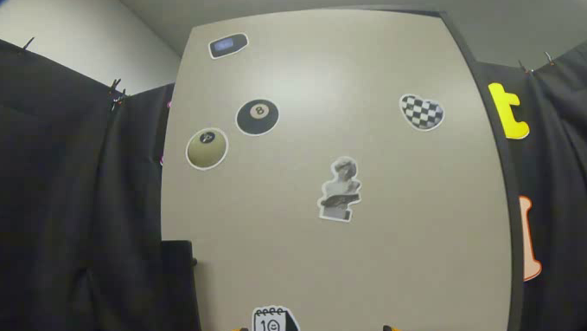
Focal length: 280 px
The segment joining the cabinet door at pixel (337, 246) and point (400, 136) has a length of 13 centimetres.
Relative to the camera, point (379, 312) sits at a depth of 20 centimetres.
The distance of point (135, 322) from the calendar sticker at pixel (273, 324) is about 62 centimetres.
